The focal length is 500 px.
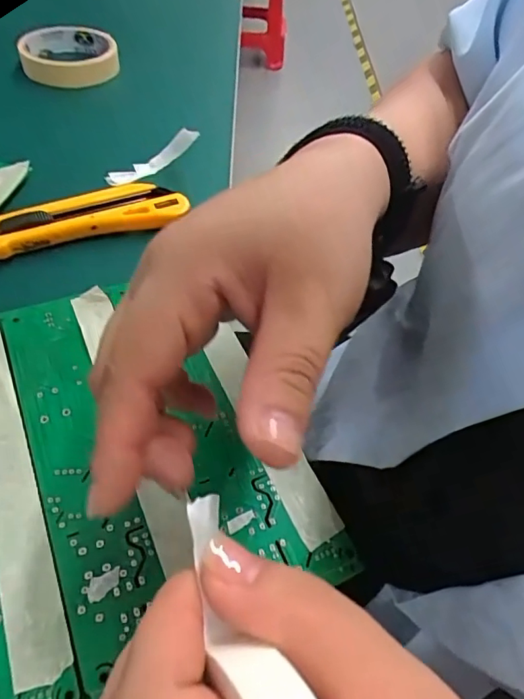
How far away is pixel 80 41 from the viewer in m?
0.510

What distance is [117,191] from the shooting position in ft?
1.111

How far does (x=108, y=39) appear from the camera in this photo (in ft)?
1.621

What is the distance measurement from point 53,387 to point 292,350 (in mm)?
155

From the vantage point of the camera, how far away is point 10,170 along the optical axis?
0.353 metres

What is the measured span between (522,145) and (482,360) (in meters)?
0.071

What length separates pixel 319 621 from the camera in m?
0.109

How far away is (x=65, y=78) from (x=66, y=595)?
457 mm

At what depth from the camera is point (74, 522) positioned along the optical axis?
208 millimetres

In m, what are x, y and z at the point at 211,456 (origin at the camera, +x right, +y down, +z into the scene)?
(-0.024, 0.050, 0.234)

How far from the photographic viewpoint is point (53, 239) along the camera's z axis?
0.320 metres

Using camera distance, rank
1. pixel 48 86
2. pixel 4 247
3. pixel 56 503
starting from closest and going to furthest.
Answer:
pixel 56 503 < pixel 4 247 < pixel 48 86

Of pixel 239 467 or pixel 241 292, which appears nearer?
pixel 241 292

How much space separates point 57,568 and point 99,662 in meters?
0.039

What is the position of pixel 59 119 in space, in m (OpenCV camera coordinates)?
(-0.218, -0.247, 0.534)

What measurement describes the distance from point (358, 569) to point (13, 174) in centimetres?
34.0

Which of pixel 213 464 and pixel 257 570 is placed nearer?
pixel 257 570

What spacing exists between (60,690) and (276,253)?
0.550ft

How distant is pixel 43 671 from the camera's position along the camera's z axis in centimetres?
17.6

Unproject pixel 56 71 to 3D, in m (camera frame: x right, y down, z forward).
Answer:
(-0.191, -0.258, 0.461)

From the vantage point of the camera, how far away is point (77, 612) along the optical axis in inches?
7.40

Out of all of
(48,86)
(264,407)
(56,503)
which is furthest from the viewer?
(48,86)

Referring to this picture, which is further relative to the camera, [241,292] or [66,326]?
[66,326]
